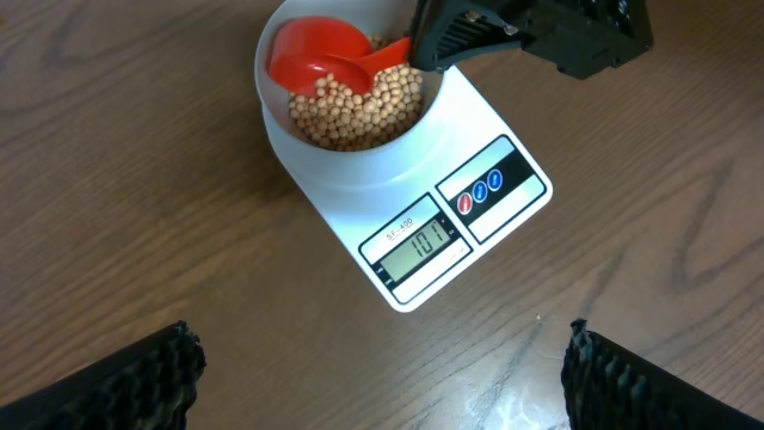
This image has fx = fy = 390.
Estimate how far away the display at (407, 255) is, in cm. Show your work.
Actual size ≈ 5.0 cm
Edge pixels: (388, 271), (442, 229)
Size in pixels = √((442 − 388)² + (271 − 229)²) = 68 px
Depth = focal length × actual size / size in pixels = 390 × 5.0 / 68 = 28.7 cm
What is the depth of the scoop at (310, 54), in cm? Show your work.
Actual size ≈ 6.5 cm
Edge pixels: (274, 45), (377, 71)
Size in pixels = √((377 − 274)² + (71 − 45)²) = 106 px
Depth = focal length × actual size / size in pixels = 390 × 6.5 / 106 = 23.9 cm
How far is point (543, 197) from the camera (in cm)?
28.9
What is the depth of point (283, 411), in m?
0.289
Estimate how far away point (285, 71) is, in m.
0.234
